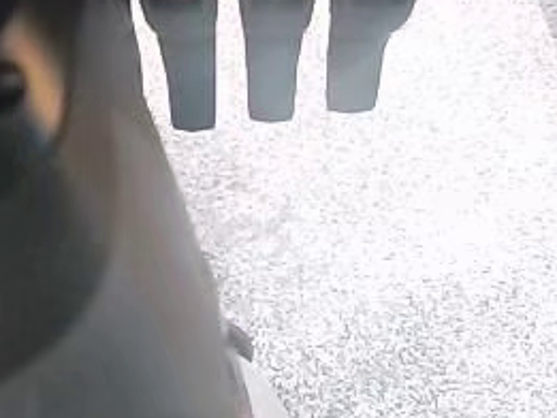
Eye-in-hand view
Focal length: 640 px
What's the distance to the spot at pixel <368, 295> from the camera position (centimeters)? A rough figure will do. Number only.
62
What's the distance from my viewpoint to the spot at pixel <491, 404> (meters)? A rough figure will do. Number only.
0.65
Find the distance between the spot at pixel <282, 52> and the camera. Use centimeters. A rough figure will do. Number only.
11
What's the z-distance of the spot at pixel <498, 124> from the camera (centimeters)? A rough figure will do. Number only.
65
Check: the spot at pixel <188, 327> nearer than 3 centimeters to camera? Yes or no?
no
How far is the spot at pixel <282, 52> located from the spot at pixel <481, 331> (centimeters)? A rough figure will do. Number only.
58
